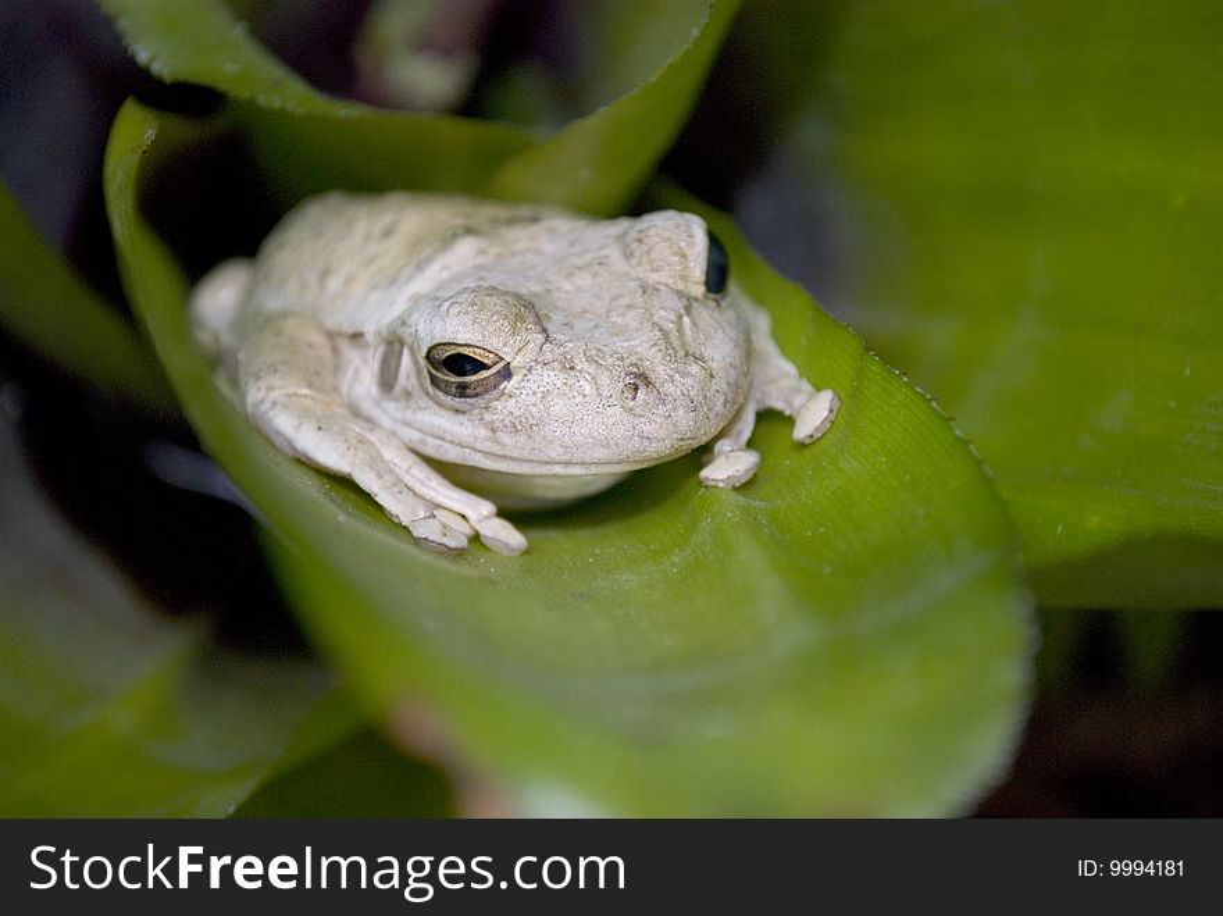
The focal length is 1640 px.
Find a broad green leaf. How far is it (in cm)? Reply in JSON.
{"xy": [663, 596], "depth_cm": 10.9}
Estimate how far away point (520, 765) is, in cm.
11.9
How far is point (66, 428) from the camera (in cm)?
13.9
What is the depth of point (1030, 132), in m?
0.12
